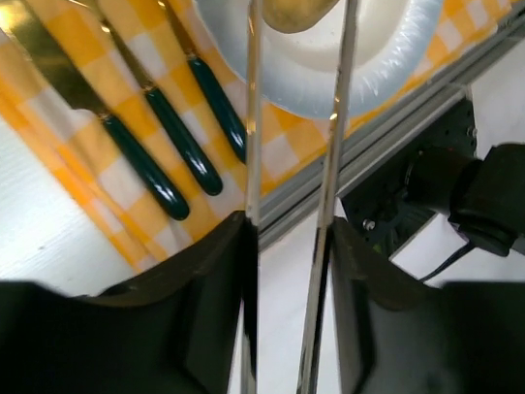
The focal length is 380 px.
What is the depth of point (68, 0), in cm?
19.0
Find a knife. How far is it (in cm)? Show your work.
Position in the image: (17, 20)
Edge pixels: (70, 107), (93, 89)
Apparent size = √((93 − 70)² + (107 − 89)²) = 29 px
True size ≈ 1.5 cm
Distance = focal length × true size / apparent size = 380 × 1.5 / 29 = 19.7 cm
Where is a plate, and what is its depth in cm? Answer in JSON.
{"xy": [398, 8], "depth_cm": 28.8}
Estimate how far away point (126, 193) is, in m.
0.232
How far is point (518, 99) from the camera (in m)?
0.482
